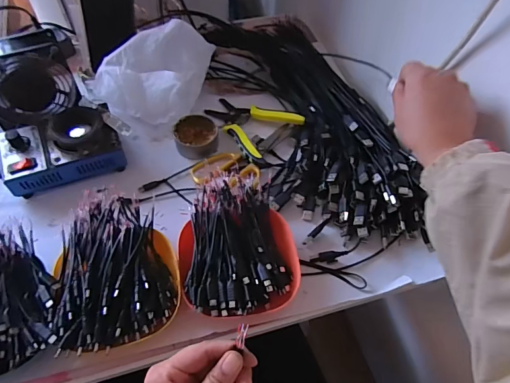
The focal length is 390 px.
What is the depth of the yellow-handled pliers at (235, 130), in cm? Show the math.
Edge pixels: (206, 109), (265, 165)
Actual span across the line of sight ≈ 12.4 cm
Span in the image = √((265 − 206)² + (165 − 109)²) = 81 px
Distance from the camera = focal length × actual span ÷ span in the image = 390 × 12.4 ÷ 81 = 59.7 cm
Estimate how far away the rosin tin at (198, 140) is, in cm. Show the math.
Edge pixels: (195, 114), (195, 161)
Actual span across the line of sight ≈ 6.9 cm
Span in the image = 161 − 114 = 47 px
Distance from the camera = focal length × actual span ÷ span in the image = 390 × 6.9 ÷ 47 = 57.3 cm
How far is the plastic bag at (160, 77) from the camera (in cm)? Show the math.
Edge pixels: (196, 29), (113, 116)
Actual span across the line of sight ≈ 18.1 cm
Span in the image = √((196 − 113)² + (116 − 29)²) = 120 px
Distance from the camera = focal length × actual span ÷ span in the image = 390 × 18.1 ÷ 120 = 58.8 cm
